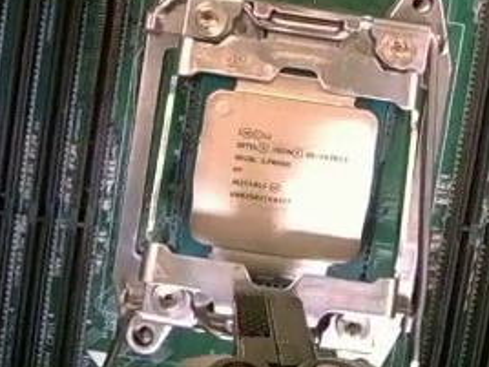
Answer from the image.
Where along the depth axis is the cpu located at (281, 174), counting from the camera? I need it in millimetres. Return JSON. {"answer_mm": 174}
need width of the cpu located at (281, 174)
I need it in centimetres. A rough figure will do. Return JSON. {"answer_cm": 4}
